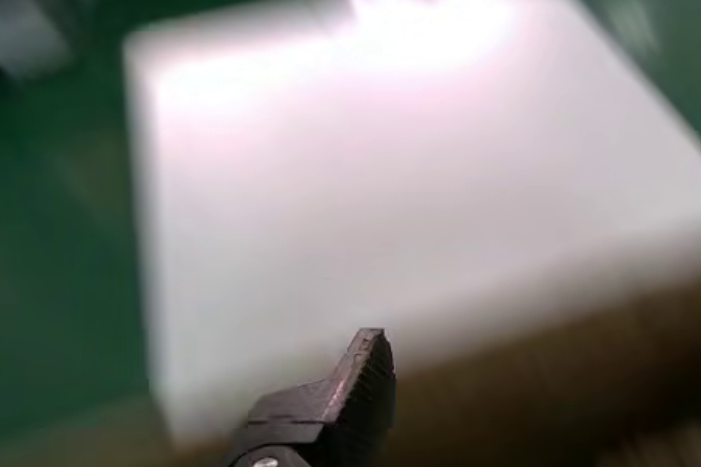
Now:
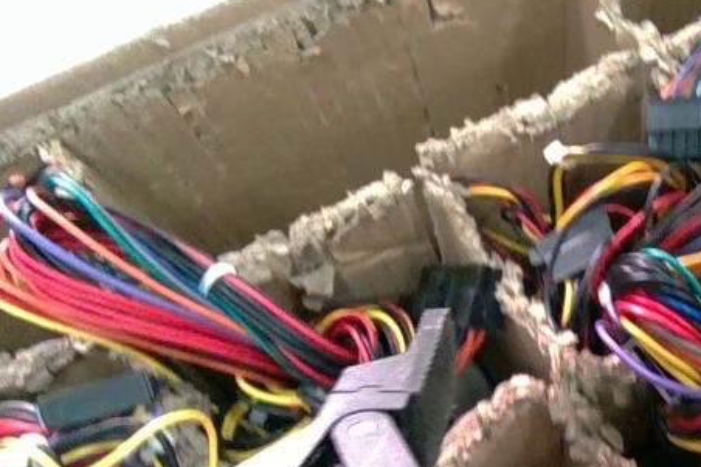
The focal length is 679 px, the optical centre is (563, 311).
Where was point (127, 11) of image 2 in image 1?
[295, 173]
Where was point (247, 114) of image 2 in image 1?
[447, 391]
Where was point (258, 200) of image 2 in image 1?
[428, 450]
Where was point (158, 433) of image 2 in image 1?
out of view
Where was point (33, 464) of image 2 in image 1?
out of view
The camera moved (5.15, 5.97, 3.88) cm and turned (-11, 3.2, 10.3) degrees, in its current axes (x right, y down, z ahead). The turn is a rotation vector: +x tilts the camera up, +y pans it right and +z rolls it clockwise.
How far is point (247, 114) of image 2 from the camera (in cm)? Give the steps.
Match in image 1: (447, 391)
Lens distortion: small
With the camera's turn undone = (447, 391) rotated by (11, -3.2, -10.3) degrees = (413, 284)
Shift in y = 284 − 114 = 170 px
Pixels from centre = 284 − 311 = -27 px
Depth = (focal length × move down − pixels from centre × move ahead) ÷ shift = (679 × 5.97 − (-27) × 3.88) ÷ 170 = (4053.63 − (-104.76)) ÷ 170 = 4158.39 ÷ 170 = 24.5 cm
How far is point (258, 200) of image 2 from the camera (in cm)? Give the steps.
Match in image 1: (428, 450)
Lens distortion: small
With the camera's turn undone = (428, 450) rotated by (11, -3.2, -10.3) degrees = (407, 344)
Shift in x = 407 − 258 = 149 px
Pixels from centre = 407 − 563 = -156 px
Depth = (focal length × move right − pixels from centre × move ahead) ÷ shift = (679 × 5.15 − (-156) × 3.88) ÷ 149 = (3496.85 − (-605.28)) ÷ 149 = 4102.13 ÷ 149 = 27.5 cm
